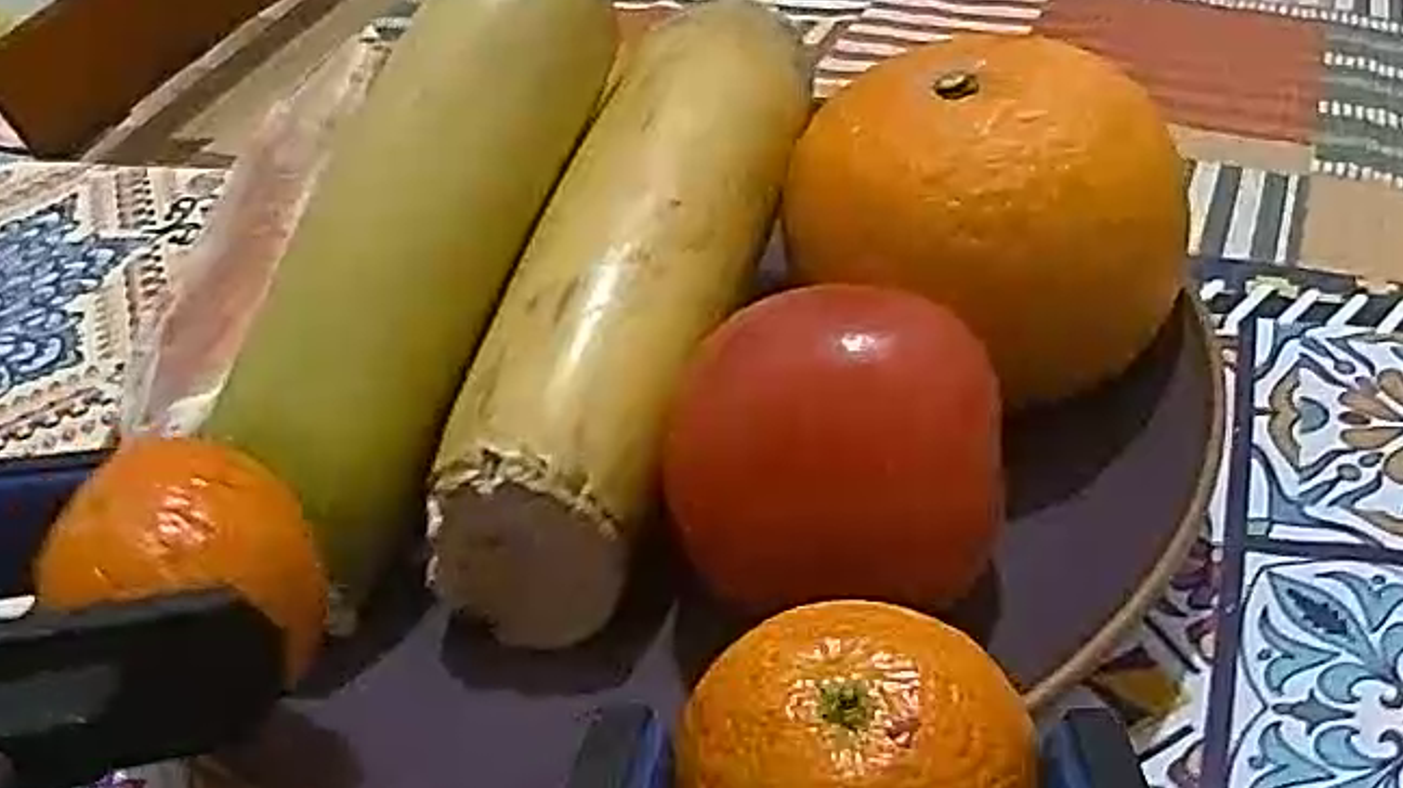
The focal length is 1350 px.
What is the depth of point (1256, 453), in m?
0.230
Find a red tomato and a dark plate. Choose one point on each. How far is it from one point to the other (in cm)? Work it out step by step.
Red tomato: at (841, 423), depth ≈ 16.5 cm
Dark plate: at (421, 734), depth ≈ 17.7 cm
Gap in the image plane ≈ 7.3 cm
Depth gap = 17.7 − 16.5 = 1.2 cm
Total distance = √(gap in the image plane² + depth gap²) = √(7.3² + 1.2²) = 7.4 cm
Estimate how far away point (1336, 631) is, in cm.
19.7
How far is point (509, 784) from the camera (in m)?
0.164
